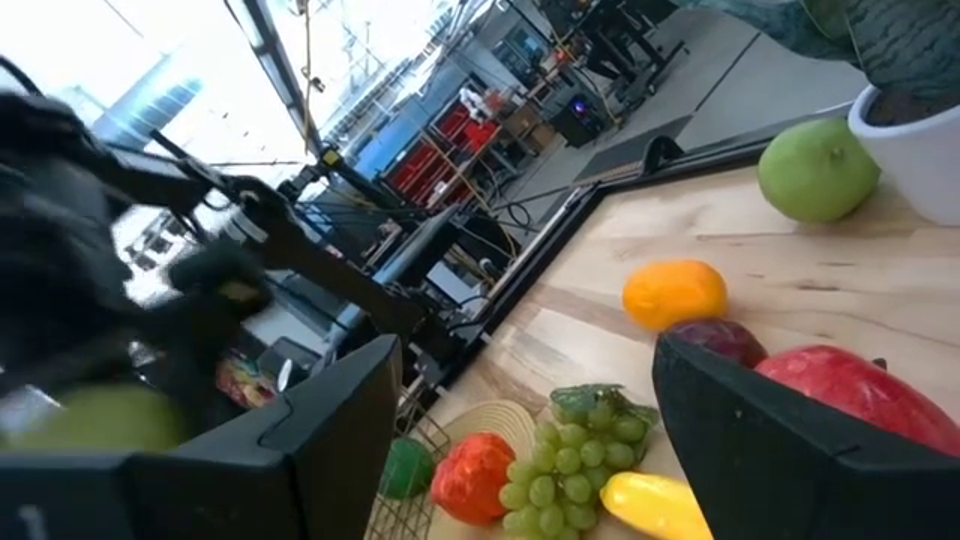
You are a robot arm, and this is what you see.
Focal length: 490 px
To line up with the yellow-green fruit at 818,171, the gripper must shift right.
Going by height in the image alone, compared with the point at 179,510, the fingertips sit higher.
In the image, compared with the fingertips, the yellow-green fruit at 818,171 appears higher.
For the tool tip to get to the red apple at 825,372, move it 12.5 centimeters right, 4.9 centimeters down and 7.1 centimeters forward.
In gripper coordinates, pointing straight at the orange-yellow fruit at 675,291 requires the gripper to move down.
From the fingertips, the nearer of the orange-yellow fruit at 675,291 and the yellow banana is the yellow banana.
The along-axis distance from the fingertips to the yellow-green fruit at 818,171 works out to 23.6 centimeters.
